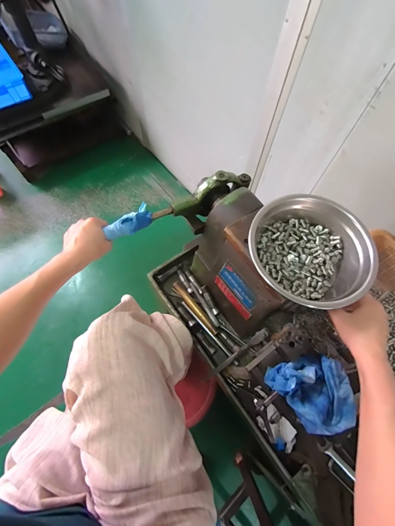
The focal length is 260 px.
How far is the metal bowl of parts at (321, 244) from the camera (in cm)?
38.3
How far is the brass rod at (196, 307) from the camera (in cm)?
63.5
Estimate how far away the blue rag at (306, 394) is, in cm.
37.7
